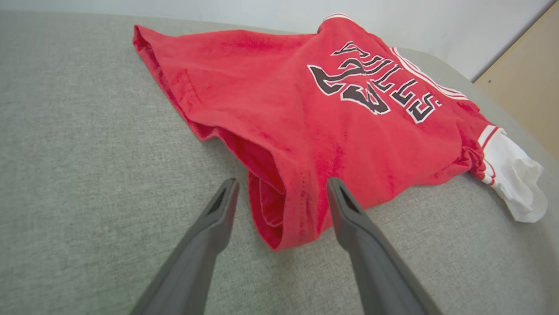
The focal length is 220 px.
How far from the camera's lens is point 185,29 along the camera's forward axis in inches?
9.56

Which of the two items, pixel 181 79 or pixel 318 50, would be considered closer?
pixel 181 79

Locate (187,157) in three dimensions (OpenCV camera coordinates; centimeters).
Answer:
(-5.4, 0.0, 12.8)

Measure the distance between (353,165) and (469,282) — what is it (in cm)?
11.4

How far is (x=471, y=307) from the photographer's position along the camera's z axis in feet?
0.44

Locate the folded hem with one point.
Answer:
(278, 220)

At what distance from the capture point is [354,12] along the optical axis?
1.859 ft

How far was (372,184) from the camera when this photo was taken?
14.7 cm

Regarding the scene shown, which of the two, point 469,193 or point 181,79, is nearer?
point 181,79

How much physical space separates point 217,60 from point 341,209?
172 mm

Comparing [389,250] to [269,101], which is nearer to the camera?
[389,250]

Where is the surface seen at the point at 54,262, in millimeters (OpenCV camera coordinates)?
(-92, 43, 84)

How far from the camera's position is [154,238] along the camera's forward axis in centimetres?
10.0

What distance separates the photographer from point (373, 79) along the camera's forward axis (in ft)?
0.84

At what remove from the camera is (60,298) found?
0.08 metres

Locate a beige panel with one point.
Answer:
(528, 86)

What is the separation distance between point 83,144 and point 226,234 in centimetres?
10.0

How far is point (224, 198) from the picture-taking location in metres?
0.09

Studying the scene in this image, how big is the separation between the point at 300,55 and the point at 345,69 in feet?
0.18
